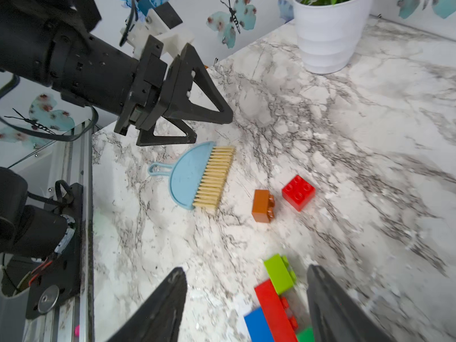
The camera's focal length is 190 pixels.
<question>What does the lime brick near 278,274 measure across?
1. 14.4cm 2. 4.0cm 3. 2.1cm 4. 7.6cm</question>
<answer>3. 2.1cm</answer>
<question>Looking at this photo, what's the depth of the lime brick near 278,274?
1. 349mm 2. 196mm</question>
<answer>2. 196mm</answer>
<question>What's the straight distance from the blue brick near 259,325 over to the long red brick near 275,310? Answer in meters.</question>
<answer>0.019m</answer>
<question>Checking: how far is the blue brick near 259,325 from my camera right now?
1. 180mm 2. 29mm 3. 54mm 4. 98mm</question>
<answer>1. 180mm</answer>
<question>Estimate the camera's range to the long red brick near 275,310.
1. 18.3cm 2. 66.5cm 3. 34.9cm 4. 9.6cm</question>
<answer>1. 18.3cm</answer>
